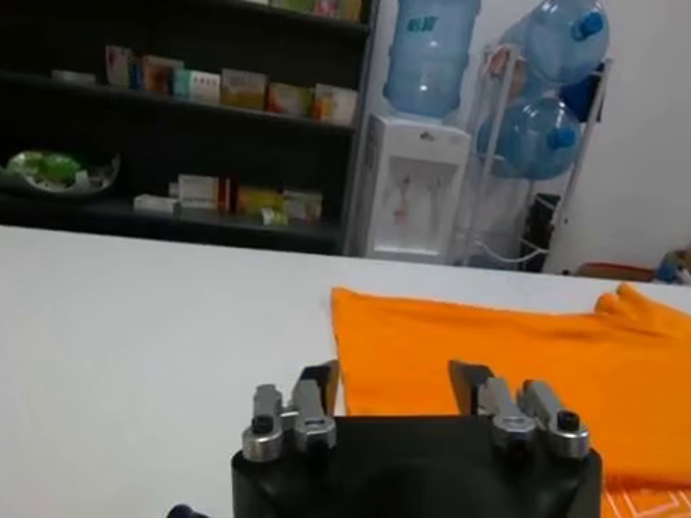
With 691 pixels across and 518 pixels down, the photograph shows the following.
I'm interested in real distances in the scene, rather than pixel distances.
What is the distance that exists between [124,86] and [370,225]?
97.2 centimetres

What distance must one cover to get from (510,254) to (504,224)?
14.5 cm

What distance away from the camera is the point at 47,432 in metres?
0.284

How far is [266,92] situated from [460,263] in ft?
3.296

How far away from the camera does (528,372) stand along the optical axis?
0.396 metres

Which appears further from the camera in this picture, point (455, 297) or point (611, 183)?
point (611, 183)

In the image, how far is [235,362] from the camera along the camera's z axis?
0.366 metres

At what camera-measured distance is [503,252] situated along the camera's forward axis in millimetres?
2068

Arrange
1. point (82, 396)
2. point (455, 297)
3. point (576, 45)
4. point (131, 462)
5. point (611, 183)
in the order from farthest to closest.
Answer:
point (611, 183) > point (576, 45) > point (455, 297) > point (82, 396) > point (131, 462)

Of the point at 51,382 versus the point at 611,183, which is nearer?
the point at 51,382

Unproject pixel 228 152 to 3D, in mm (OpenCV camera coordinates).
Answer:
(-440, -403, 1790)

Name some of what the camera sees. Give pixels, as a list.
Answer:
- shirt (558, 382)

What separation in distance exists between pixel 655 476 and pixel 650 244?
2.283 meters

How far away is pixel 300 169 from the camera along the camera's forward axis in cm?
183.8

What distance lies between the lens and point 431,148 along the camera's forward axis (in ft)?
4.839

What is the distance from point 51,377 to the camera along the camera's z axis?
32.8cm

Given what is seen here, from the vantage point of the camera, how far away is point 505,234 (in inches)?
80.45

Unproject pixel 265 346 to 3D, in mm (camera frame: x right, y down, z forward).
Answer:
(-66, 73, 388)
